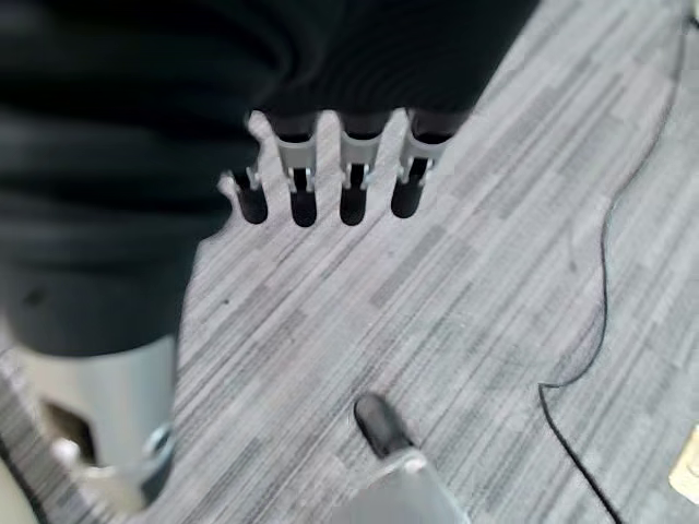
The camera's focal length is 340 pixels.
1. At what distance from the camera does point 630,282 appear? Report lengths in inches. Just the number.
24.6
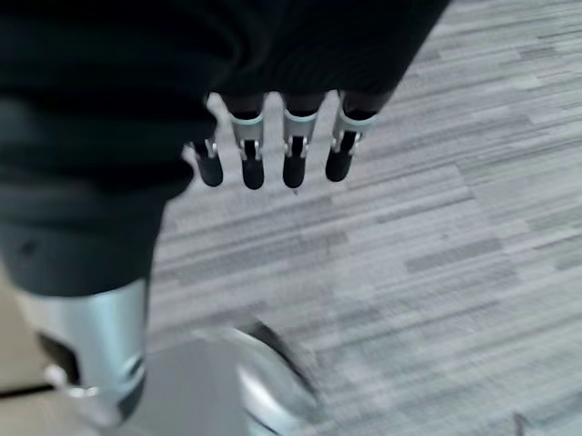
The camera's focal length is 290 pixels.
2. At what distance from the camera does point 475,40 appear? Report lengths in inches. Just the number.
29.7
